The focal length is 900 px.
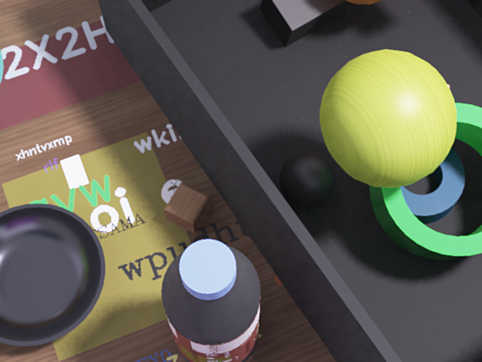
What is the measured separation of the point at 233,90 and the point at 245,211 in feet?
0.39

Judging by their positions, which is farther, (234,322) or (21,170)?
(21,170)

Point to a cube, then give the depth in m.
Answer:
[187, 207], 0.633 m

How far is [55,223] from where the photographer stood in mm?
640

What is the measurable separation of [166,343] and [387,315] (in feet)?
0.50

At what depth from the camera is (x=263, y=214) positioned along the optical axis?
570 mm

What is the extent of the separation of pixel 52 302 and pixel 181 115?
0.16 metres

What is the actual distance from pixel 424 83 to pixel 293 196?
5.72 inches

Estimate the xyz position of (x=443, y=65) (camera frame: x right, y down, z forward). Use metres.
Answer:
(0.157, -0.089, 0.698)

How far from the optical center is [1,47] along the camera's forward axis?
27.94 inches

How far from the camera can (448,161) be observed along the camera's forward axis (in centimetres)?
64.7

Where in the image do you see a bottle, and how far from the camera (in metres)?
(212, 303), 0.494 metres

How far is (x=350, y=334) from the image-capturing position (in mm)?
535

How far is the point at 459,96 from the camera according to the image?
688 millimetres

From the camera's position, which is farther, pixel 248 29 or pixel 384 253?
pixel 248 29

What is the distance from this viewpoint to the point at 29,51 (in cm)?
70.8

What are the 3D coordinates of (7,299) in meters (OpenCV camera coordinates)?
(-0.162, 0.082, 0.628)

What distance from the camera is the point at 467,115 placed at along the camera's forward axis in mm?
596

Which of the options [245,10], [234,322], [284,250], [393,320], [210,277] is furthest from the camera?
[245,10]
